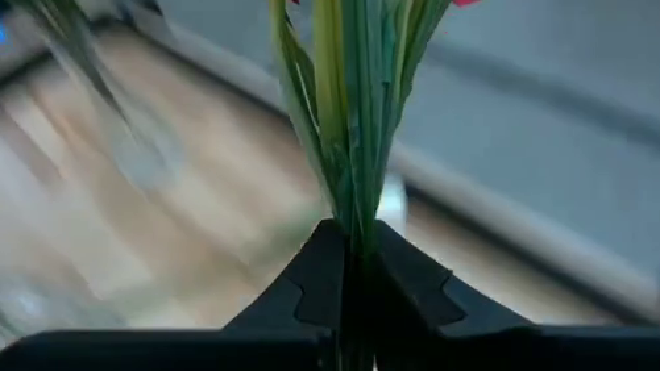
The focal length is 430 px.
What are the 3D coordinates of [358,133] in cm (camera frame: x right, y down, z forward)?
(0.6, -1.1, 9.1)

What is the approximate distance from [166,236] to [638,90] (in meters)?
1.683

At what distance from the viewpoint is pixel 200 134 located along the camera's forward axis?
45.2 cm

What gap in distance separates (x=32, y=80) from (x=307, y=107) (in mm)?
627

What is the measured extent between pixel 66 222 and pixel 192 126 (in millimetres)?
156

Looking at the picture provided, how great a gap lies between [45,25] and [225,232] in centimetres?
21.2

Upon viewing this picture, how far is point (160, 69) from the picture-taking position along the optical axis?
1.760ft

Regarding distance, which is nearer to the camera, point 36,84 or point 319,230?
point 319,230

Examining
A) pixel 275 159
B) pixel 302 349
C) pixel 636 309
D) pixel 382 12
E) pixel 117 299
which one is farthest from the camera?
pixel 275 159

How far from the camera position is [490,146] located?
56.56 inches

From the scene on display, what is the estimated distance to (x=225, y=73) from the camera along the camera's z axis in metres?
0.496

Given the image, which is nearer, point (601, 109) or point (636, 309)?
point (636, 309)

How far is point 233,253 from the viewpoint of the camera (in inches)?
14.20

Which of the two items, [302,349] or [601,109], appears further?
[601,109]

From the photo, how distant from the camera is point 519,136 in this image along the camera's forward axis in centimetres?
144.3

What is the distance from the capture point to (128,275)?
14.28 inches

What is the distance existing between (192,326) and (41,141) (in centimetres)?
32.3

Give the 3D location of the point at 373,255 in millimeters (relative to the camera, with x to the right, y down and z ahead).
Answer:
(9, 14, 86)

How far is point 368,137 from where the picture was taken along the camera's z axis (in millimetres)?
91

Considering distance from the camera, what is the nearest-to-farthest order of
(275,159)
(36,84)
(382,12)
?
1. (382,12)
2. (275,159)
3. (36,84)

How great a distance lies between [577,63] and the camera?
5.259ft

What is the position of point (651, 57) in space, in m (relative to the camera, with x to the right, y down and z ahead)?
(1.179, -0.471, 1.561)

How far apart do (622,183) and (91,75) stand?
1.425 m
